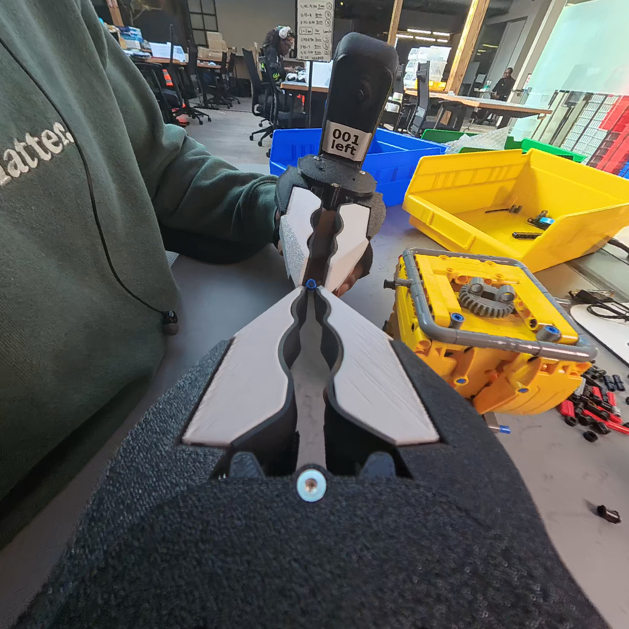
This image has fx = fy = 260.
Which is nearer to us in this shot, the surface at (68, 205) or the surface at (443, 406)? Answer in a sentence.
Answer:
The surface at (443, 406) is nearer the lens.
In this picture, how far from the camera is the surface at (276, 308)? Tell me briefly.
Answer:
Close to 11.3cm.
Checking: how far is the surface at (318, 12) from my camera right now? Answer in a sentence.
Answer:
It's about 165.7cm away.
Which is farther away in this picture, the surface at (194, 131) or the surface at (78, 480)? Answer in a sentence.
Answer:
The farther one is the surface at (194, 131).
